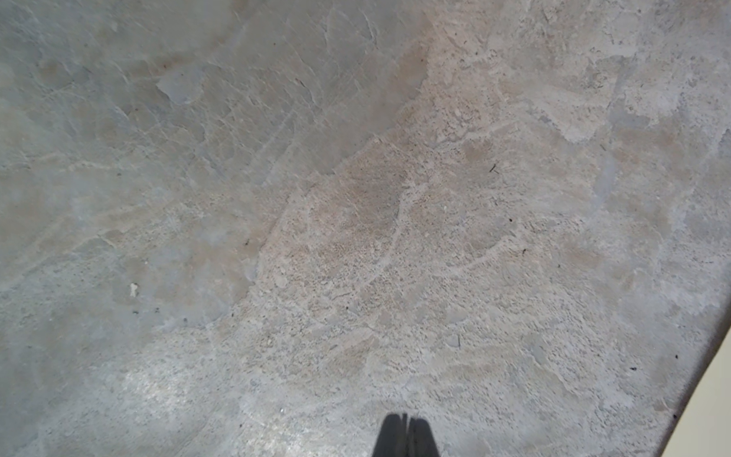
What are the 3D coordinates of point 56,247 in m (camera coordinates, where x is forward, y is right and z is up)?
(0.165, -0.119, -0.006)

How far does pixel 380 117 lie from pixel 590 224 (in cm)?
11.9

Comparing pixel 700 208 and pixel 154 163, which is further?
pixel 700 208

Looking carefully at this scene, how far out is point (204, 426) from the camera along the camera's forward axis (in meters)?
0.178

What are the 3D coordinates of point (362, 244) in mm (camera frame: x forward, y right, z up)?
(180, -1, -7)

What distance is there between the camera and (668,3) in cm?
19.0

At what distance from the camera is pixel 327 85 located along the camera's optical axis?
172mm

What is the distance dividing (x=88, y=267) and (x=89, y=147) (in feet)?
0.146

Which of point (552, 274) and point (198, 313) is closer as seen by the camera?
point (198, 313)

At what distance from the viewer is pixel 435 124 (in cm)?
18.0

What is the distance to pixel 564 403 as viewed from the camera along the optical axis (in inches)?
7.92

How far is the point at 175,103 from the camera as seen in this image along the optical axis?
0.165 metres

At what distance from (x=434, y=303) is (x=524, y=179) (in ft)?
0.235

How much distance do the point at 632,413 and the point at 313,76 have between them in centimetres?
23.0

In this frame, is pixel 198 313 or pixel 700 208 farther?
pixel 700 208

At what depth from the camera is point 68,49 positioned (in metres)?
0.158

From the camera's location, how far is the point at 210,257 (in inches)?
6.78

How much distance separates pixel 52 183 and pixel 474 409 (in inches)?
8.00

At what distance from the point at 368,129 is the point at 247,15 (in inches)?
2.62

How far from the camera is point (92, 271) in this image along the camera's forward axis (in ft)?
0.548

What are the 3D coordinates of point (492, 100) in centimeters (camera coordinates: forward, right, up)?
(18.2, 6.1, 5.7)
